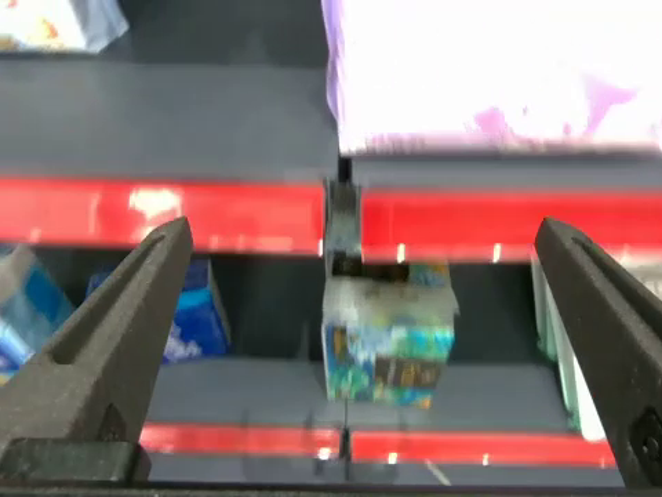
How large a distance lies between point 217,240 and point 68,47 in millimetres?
234

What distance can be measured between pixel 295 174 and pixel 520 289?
53.6 centimetres

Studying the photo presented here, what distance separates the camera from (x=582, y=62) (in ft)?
0.733

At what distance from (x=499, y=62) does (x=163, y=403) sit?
56.9 cm

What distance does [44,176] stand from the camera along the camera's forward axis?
279 mm

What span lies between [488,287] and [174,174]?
1.817 feet

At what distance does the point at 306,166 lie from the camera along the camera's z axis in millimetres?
277

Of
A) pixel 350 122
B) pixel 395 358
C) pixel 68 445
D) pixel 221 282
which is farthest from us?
pixel 221 282

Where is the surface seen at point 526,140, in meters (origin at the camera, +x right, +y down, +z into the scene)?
(0.113, -0.062, 0.264)

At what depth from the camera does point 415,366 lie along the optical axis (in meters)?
0.505

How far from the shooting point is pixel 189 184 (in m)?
0.274

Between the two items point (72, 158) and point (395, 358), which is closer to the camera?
point (72, 158)

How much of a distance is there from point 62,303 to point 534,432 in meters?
0.635

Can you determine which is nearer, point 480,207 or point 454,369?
point 480,207

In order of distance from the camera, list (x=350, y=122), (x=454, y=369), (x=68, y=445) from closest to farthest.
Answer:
1. (x=68, y=445)
2. (x=350, y=122)
3. (x=454, y=369)

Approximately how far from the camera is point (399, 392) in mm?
565

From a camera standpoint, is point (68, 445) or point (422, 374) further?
point (422, 374)

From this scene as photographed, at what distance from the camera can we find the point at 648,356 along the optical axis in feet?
0.271

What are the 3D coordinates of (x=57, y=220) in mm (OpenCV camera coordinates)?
(-169, -17, 283)

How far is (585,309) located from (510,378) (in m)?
0.565

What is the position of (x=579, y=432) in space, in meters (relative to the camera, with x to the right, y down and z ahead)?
(0.306, 0.226, 0.561)

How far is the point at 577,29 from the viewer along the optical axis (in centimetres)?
21.4

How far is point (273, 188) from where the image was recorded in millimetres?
271
